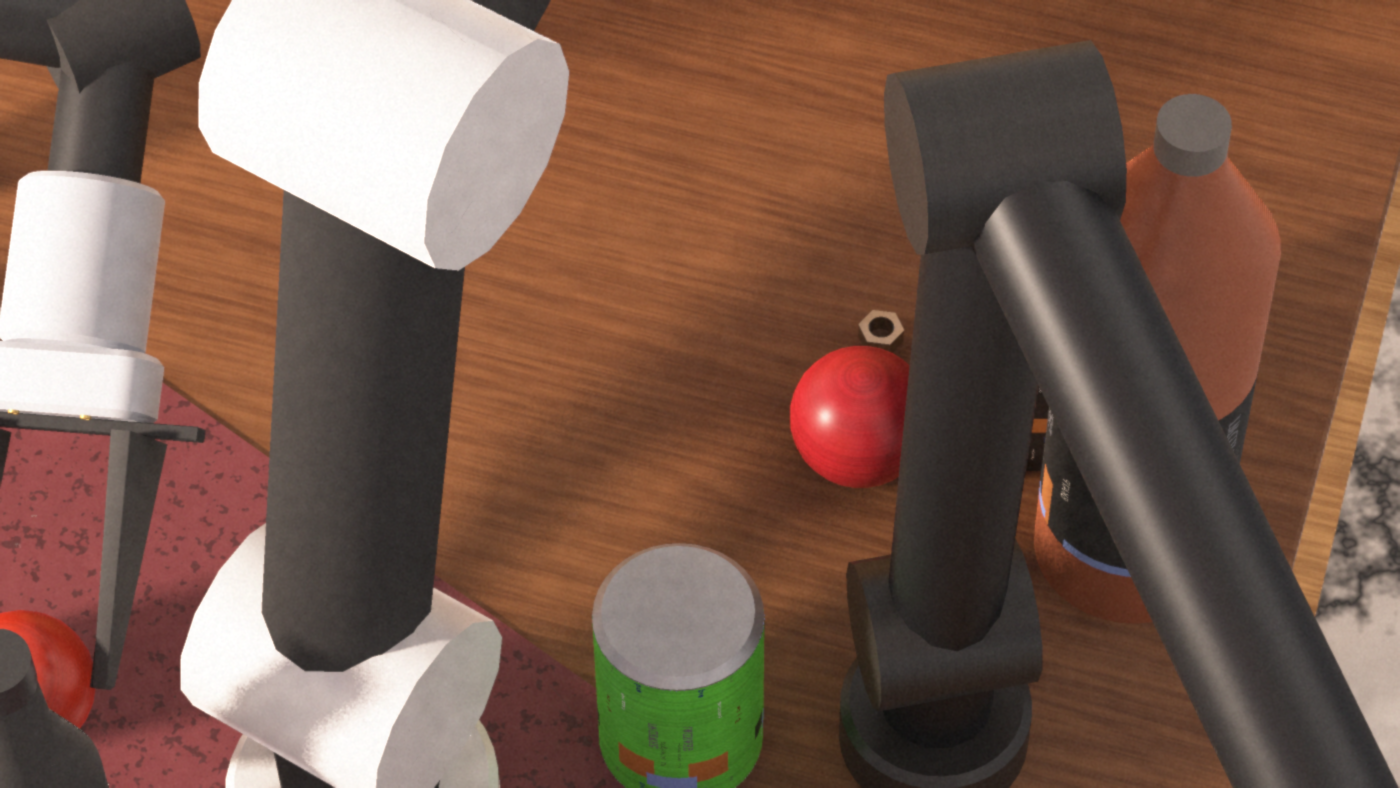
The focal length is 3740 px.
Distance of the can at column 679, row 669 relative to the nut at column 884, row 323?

approximately 0.30 metres

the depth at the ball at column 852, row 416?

approximately 1.72 metres

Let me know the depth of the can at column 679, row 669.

approximately 1.59 metres

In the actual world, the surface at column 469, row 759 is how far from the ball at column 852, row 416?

approximately 0.24 metres

